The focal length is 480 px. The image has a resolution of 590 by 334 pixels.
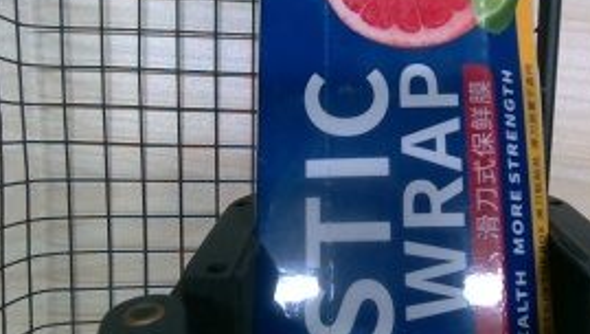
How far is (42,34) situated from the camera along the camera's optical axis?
0.178 meters

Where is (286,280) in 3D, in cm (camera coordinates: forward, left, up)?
(7.8, 0.1, -1.9)

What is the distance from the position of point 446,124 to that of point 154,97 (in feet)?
0.418

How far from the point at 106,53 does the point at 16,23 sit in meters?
0.030

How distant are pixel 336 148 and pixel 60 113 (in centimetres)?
13.5

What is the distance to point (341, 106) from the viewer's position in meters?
0.081

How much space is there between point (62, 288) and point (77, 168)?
0.044 metres

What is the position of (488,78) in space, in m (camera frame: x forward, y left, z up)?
(0.079, -0.033, 0.015)

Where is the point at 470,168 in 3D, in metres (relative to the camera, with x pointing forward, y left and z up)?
(0.077, -0.029, 0.000)

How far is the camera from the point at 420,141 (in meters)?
0.078

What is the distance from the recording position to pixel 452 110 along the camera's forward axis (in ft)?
0.258

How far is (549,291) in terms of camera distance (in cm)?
7.4

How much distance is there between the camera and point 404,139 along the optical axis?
0.079 metres

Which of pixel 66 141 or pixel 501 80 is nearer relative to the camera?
pixel 501 80

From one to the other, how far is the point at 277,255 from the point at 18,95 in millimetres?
142

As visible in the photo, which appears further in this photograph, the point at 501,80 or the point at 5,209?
the point at 5,209

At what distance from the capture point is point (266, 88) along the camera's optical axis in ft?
0.274

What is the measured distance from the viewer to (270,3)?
8.4 centimetres

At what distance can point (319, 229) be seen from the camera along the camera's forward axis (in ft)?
0.257

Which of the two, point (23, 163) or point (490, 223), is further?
point (23, 163)

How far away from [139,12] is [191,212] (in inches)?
2.88
